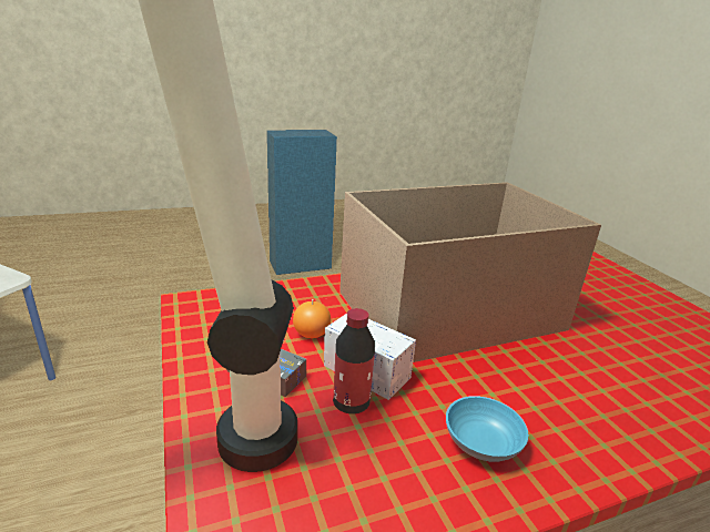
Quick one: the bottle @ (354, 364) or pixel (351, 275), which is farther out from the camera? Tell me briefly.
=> Probably pixel (351, 275).
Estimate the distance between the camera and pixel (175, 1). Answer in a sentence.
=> It's 37.9cm away.
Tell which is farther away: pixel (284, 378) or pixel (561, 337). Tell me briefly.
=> Looks like pixel (561, 337).
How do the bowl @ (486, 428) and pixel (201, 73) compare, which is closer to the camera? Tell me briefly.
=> Closer: pixel (201, 73)
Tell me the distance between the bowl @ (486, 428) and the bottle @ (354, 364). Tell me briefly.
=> About 21.1cm apart.
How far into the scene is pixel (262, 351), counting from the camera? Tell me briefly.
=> 50.9cm.
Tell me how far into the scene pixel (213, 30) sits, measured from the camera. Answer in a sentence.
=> I'd estimate 40.5cm.
